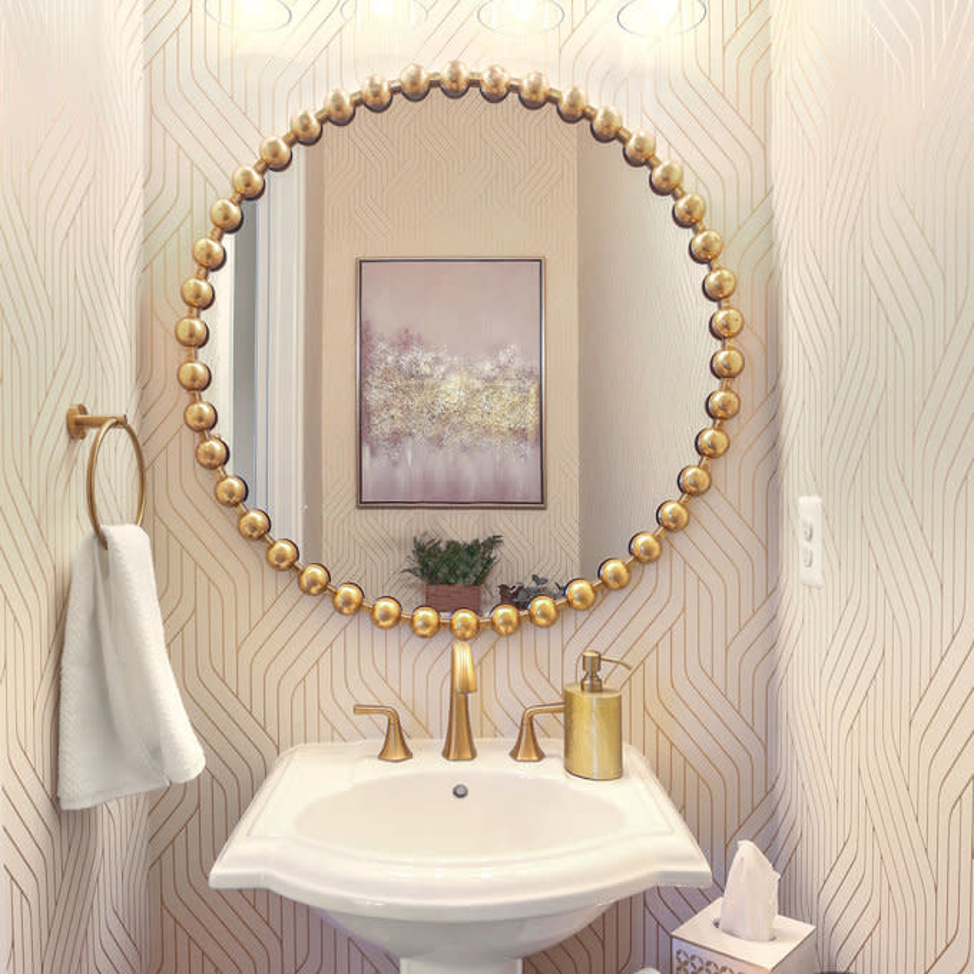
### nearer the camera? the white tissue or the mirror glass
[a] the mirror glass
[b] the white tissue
b

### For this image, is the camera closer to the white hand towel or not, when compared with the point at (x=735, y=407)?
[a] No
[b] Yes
b

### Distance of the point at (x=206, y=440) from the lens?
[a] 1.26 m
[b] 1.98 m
b

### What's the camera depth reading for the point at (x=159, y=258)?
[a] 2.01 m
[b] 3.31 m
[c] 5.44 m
a

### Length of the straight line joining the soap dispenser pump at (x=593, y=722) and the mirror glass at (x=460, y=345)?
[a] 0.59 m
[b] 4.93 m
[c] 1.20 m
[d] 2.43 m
a

